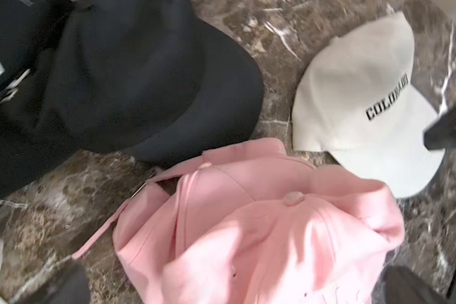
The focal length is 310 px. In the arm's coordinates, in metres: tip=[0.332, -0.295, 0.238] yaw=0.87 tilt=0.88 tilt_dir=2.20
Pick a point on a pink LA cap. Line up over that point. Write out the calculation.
Pink LA cap: at (253, 255)
Going straight down, the gripper lands at: (185, 258)
Error right in the image: about 0.045 m
Error up in the image: about 0.001 m
Image right, in the arm's axes = (cos(yaw), sin(yaw)) = (cos(0.87), sin(0.87)) = (0.645, 0.764)
Image up, in the arm's axes = (-sin(yaw), cos(yaw)) = (-0.764, 0.645)
Move = error right * image right + error up * image up = 0.045 * (0.645, 0.764) + 0.001 * (-0.764, 0.645) = (0.028, 0.035) m
Goal = tip + move = (0.332, -0.295) + (0.028, 0.035) = (0.360, -0.260) m
Length of the move = sqrt(0.028^2 + 0.035^2) = 0.045 m
Lined up before moving (within 0.02 m)? 0.045 >= 0.02, so no
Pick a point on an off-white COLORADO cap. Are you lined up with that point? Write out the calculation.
Off-white COLORADO cap: at (362, 114)
Going straight down, the gripper lands at: (185, 258)
Error right in the image: about 0.224 m
Error up in the image: about 0.143 m
Image right, in the arm's axes = (cos(yaw), sin(yaw)) = (cos(0.87), sin(0.87)) = (0.645, 0.764)
Image up, in the arm's axes = (-sin(yaw), cos(yaw)) = (-0.764, 0.645)
Move = error right * image right + error up * image up = 0.224 * (0.645, 0.764) + 0.143 * (-0.764, 0.645) = (0.035, 0.263) m
Goal = tip + move = (0.332, -0.295) + (0.035, 0.263) = (0.367, -0.032) m
Length of the move = sqrt(0.035^2 + 0.263^2) = 0.265 m
Lined up (within 0.02 m)? 0.265 >= 0.02, so no
